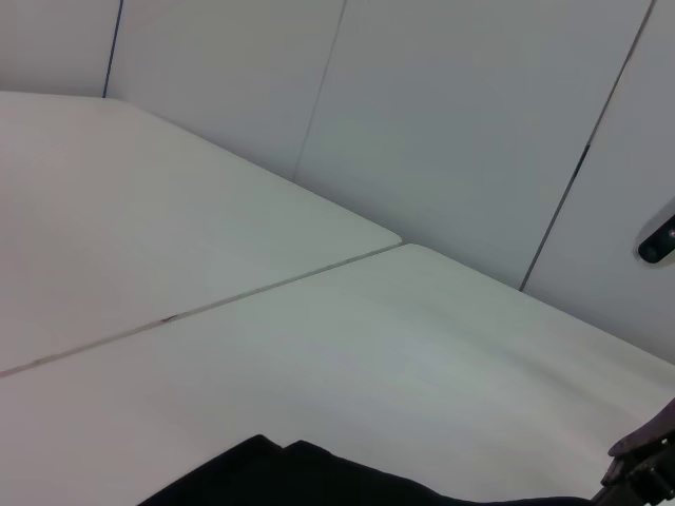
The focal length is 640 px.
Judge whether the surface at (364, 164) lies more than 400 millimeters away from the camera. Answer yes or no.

yes

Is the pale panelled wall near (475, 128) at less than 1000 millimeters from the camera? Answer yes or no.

yes

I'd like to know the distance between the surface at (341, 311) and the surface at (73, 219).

My estimate is 261 millimeters.

